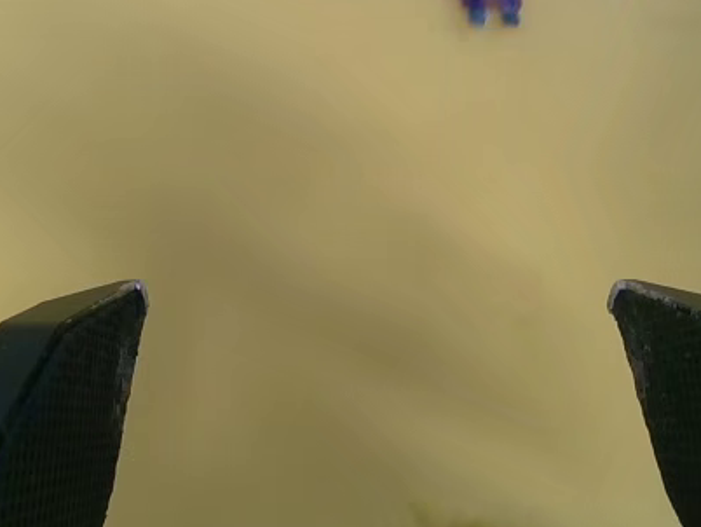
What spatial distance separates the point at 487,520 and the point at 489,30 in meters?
0.125

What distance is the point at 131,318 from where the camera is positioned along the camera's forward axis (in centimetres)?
9.5

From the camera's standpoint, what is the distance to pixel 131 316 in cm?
9.5

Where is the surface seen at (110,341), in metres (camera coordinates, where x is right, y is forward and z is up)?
(-0.031, 0.087, -0.010)

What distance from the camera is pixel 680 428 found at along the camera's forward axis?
87 mm

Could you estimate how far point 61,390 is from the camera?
0.071 metres

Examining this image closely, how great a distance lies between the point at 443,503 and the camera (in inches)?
5.08

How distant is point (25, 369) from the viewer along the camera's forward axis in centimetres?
6.6

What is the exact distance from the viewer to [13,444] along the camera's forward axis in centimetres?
6.1

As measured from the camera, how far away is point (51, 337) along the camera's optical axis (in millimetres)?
71

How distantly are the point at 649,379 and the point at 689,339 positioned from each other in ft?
0.039

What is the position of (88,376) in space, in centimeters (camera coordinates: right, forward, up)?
(-3.1, 7.8, -1.3)

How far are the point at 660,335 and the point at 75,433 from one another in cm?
7.4

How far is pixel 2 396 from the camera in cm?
6.3

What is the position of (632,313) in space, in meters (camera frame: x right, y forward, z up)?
(0.040, 0.100, -0.007)
